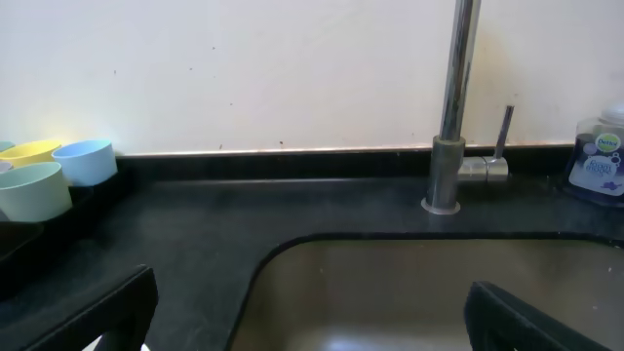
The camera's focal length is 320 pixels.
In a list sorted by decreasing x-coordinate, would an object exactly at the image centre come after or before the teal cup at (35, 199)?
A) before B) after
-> A
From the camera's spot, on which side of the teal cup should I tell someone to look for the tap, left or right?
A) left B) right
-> B
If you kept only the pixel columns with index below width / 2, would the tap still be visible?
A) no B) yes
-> A
